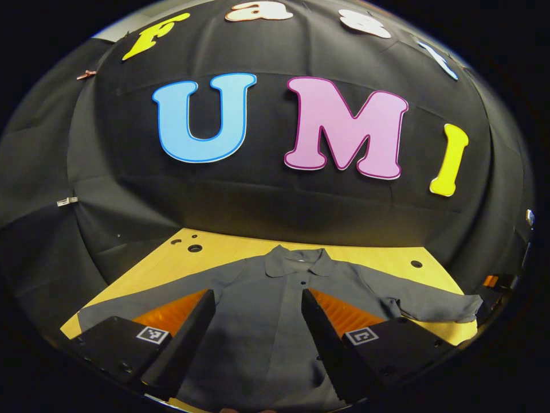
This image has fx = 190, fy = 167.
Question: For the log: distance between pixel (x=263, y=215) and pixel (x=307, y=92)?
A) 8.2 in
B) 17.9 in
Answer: B

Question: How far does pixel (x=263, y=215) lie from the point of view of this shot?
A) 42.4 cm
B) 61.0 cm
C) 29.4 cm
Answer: B

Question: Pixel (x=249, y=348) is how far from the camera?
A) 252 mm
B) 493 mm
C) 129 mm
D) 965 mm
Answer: A

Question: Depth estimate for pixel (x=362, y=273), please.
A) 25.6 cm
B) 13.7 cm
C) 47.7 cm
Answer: C

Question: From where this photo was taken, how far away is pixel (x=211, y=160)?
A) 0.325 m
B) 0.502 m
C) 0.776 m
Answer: B

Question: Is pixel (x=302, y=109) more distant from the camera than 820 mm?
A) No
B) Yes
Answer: A

